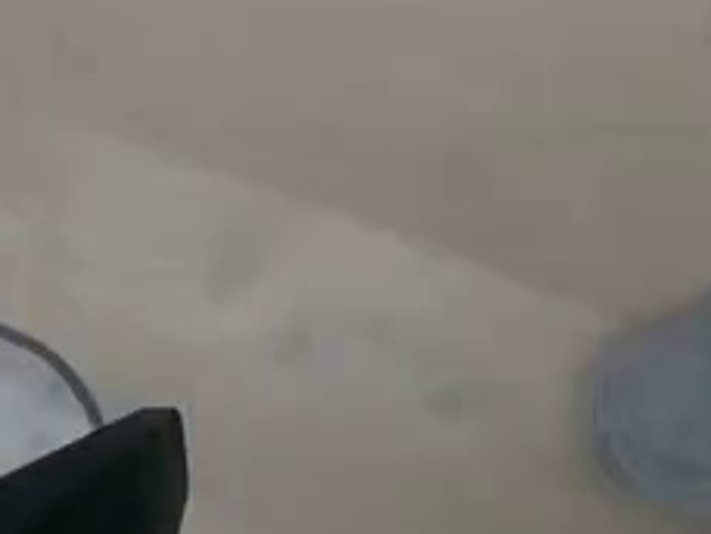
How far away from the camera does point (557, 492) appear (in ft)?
0.96

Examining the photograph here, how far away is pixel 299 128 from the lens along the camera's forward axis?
0.31m

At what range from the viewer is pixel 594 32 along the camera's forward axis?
12.61 inches

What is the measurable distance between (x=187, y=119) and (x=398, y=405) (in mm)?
109

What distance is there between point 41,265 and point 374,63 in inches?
4.64

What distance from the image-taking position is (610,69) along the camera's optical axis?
1.042 ft

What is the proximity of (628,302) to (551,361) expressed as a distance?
0.03 metres

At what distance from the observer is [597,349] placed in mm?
300

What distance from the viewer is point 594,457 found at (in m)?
0.29

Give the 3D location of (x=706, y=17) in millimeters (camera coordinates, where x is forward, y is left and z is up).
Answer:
(321, -116, 82)

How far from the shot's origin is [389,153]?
31.2 centimetres

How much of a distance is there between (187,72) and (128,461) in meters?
0.24

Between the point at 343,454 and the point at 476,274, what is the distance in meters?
0.07

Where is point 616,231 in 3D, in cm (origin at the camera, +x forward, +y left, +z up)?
(30.7, -8.2, 1.1)

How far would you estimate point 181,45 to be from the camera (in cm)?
32.0

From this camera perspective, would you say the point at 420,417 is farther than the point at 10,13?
No

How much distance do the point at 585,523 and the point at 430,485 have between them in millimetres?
47

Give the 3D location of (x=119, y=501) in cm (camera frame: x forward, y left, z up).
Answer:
(9.1, 2.1, -2.1)

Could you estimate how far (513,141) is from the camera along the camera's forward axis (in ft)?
1.03
